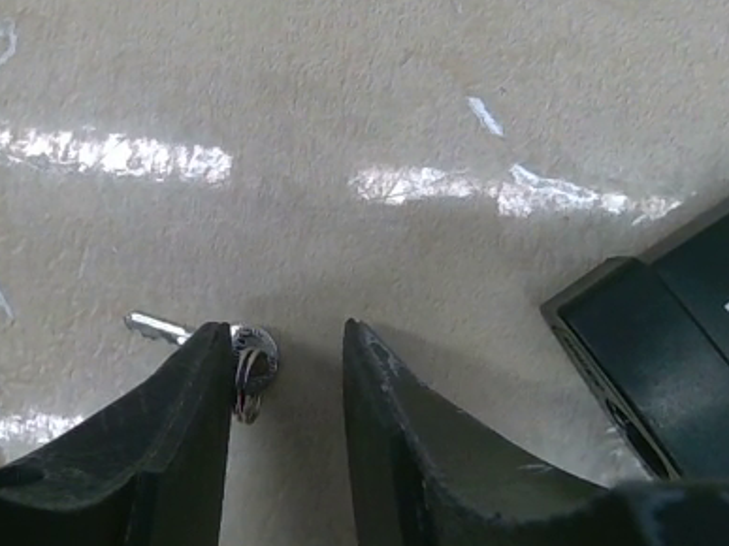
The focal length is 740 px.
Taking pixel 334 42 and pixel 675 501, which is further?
pixel 334 42

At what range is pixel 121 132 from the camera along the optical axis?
15.7 cm

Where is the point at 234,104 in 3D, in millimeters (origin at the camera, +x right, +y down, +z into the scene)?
(-28, -36, 155)

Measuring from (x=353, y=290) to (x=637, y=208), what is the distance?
58mm

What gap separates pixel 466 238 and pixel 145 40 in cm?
8.0

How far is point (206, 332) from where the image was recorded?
0.135 m

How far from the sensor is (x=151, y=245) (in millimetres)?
157

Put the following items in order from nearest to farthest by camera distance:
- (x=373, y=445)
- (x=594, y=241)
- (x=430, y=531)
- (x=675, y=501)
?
(x=675, y=501) → (x=430, y=531) → (x=373, y=445) → (x=594, y=241)

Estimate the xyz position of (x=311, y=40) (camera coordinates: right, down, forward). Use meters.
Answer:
(-0.011, -0.049, 0.153)

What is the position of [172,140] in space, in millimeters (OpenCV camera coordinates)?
(-41, -29, 156)

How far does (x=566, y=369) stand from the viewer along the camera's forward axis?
0.151m

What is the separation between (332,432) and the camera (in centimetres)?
15.5

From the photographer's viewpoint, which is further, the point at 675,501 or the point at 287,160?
the point at 287,160

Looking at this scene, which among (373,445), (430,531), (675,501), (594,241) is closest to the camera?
(675,501)

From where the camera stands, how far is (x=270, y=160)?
0.506ft

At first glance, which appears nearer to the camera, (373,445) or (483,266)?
(373,445)

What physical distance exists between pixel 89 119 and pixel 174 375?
0.075m

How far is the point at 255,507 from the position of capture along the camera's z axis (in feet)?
0.515

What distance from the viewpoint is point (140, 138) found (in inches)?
6.16

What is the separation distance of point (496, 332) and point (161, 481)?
0.092 meters

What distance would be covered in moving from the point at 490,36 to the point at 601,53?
0.022 m

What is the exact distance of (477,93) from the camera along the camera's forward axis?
0.151 meters

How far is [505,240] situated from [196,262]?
64 mm
